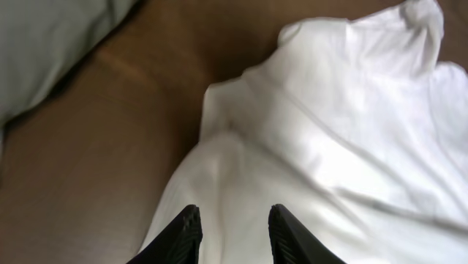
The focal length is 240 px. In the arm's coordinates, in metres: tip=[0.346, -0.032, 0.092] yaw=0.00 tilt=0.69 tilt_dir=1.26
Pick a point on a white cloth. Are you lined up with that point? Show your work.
White cloth: at (329, 132)
Going straight down, the gripper lands at: (203, 197)
Offset right in the image: about 0.115 m
Offset up in the image: about 0.059 m
Image right, in the arm's axes = (cos(yaw), sin(yaw)) = (cos(0.00), sin(0.00)) = (1.000, 0.000)
Image up, in the arm's axes = (-sin(yaw), cos(yaw)) = (0.000, 1.000)
Move = offset right * image right + offset up * image up = 0.115 * (1.000, 0.000) + 0.059 * (0.000, 1.000) = (0.115, 0.059) m
New position = tip + move = (0.346, -0.032) + (0.115, 0.059) = (0.461, 0.027) m
Length of the move = sqrt(0.115^2 + 0.059^2) = 0.129 m
Lined up (within 0.02 m)? 0.129 >= 0.02, so no
